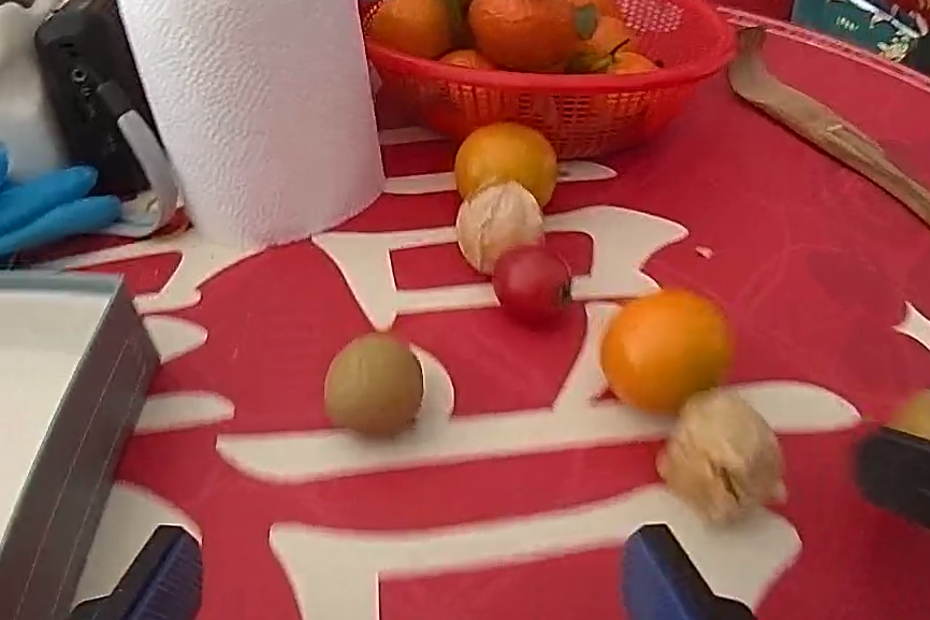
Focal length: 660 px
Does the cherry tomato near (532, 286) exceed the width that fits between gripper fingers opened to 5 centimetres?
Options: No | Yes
No
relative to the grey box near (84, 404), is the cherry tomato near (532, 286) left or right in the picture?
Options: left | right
right
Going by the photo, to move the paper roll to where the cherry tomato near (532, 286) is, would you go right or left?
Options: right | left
right
